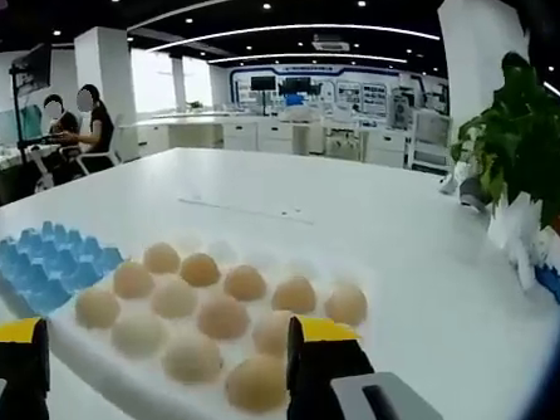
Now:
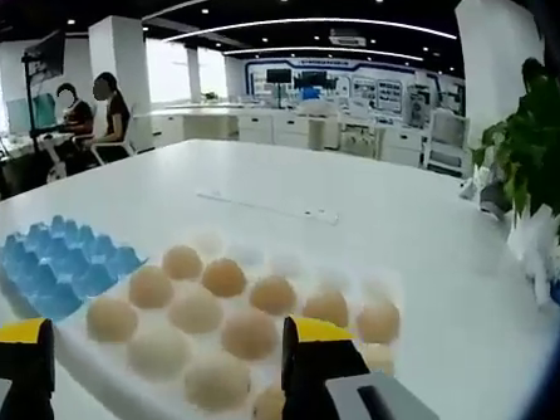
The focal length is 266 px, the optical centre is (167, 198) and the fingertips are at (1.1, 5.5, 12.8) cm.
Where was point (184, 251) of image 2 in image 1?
[163, 248]
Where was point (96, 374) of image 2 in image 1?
[82, 355]
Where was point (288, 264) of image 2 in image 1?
[260, 257]
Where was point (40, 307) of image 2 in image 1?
[34, 303]
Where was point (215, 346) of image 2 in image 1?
[191, 329]
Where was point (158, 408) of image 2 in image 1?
[137, 383]
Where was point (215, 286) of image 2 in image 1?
[191, 277]
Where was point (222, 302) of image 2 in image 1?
[198, 291]
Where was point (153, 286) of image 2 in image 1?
[135, 279]
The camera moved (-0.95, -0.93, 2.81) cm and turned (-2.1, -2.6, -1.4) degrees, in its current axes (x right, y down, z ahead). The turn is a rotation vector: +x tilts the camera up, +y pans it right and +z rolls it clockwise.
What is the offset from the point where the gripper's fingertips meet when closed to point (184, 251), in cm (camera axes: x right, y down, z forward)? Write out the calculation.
In image 1: (163, 248)
Lens distortion: small
Corrected for the turn = (163, 248) rotated by (2.1, 2.6, 1.4) degrees = (174, 238)
Parallax in y = 238 - 251 = -13 px
Pixels from centre = 238 - 198 = 40 px
Depth = (focal length * move down - pixels from centre * move ahead) / parallax = (266 * (-0.93) - 40 * 2.81) / (-13) = (-247.38 - 112.4) / (-13) = -359.78 / (-13) = 27.7 cm
Right of the camera = (x - centre x) * depth / focal length = (184 - 167) * 27.7 / 266 = 1.8 cm
Down from the camera = (y - centre y) * depth / focal length = (251 - 198) * 27.7 / 266 = 5.5 cm
Offset = (right, down, depth) - fingertips = (1.8, 5.5, 27.7) - (1.1, 5.5, 12.8) = (0.7, 0.0, 14.9) cm
If I closed now, would that point be between the fingertips? no
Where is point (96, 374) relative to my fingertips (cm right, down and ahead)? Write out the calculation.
In image 1: (82, 355)
Lens distortion: too large to triangulate
Estimated depth ≈ 16.9 cm
Right of the camera ≈ -5.6 cm
Down from the camera ≈ 13.7 cm
Offset = (right, down, depth) - fingertips = (-5.6, 13.7, 16.9) - (1.1, 5.5, 12.8) = (-6.7, 8.2, 4.1) cm
If I closed now, would that point be between the fingertips? no
